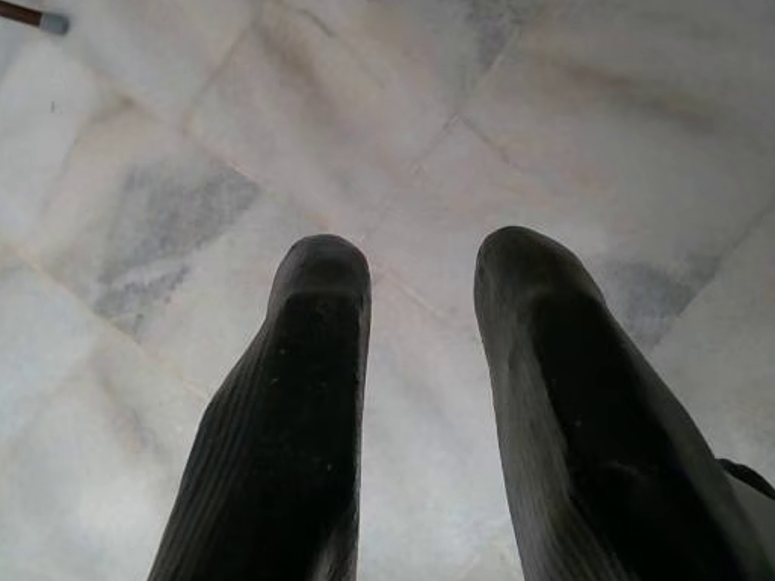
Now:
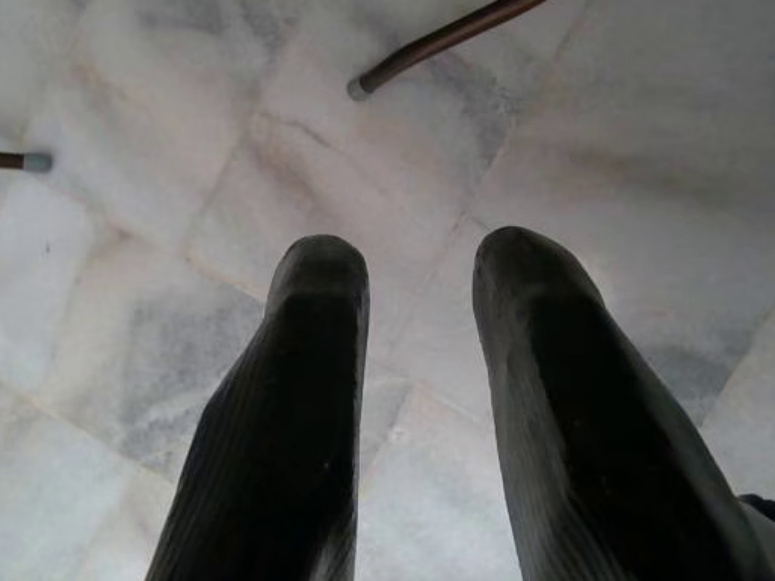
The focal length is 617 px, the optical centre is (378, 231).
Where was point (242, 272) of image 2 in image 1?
[235, 148]
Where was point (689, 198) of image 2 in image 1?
[676, 122]
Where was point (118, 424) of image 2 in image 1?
[96, 283]
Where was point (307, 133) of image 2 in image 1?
[316, 22]
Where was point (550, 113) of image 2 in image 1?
[553, 27]
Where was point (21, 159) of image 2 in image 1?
[40, 17]
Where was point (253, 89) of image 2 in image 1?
out of view
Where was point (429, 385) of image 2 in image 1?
[400, 276]
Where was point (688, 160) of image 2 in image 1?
[680, 86]
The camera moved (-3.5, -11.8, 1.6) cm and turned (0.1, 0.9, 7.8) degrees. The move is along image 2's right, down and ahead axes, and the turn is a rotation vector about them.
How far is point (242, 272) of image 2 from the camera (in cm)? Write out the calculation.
Match in image 1: (235, 148)
Lens distortion: small
With the camera's turn undone = (235, 148) rotated by (-0.1, -0.9, -7.8) degrees = (215, 170)
Shift in y = 170 - 272 = -102 px
Pixels from centre = 170 - 231 = -61 px
Depth = (focal length * move down - pixels from centre * move ahead) / shift = (617 * (-11.8) - (-61) * 1.6) / (-102) = (-7280.6 - (-97.6)) / (-102) = -7183 / (-102) = 70.4 cm
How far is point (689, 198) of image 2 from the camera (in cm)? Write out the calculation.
Match in image 1: (676, 122)
Lens distortion: small
With the camera's turn undone = (676, 122) rotated by (-0.1, -0.9, -7.8) degrees = (647, 85)
Shift in y = 85 - 198 = -113 px
Pixels from centre = 85 - 231 = -146 px
Depth = (focal length * move down - pixels from centre * move ahead) / shift = (617 * (-11.8) - (-146) * 1.6) / (-113) = (-7280.6 - (-233.6)) / (-113) = -7047 / (-113) = 62.4 cm
